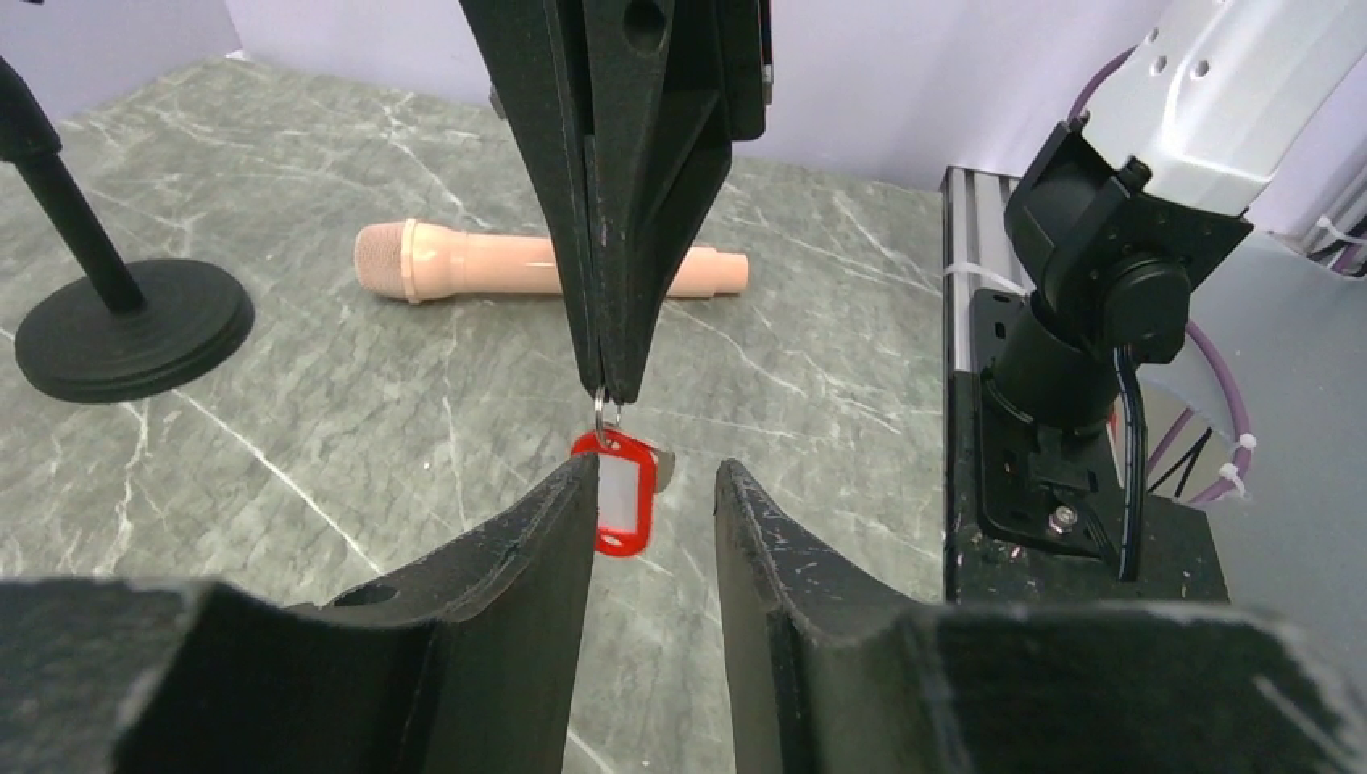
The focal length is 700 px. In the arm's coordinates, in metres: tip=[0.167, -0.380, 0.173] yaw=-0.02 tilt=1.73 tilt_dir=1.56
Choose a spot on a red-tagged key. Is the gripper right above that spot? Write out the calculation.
Red-tagged key: pixel (619, 460)
Where the gripper would land: (639, 756)
Gap right in the image: about -0.008 m
Gap up in the image: about 0.021 m
Image right, in the arm's axes = (cos(yaw), sin(yaw)) = (cos(-0.02), sin(-0.02)) = (1.000, -0.020)
Image up, in the arm's axes = (-sin(yaw), cos(yaw)) = (0.020, 1.000)
Move = gap right * image right + gap up * image up = -0.008 * (1.000, -0.020) + 0.021 * (0.020, 1.000) = (-0.008, 0.021) m
Target = tip + move = (0.167, -0.380) + (-0.008, 0.021) = (0.159, -0.359) m
Distance to move = sqrt((-0.008)^2 + 0.021^2) = 0.022 m
Lined up (within 0.02 m)? 0.022 >= 0.02, so no
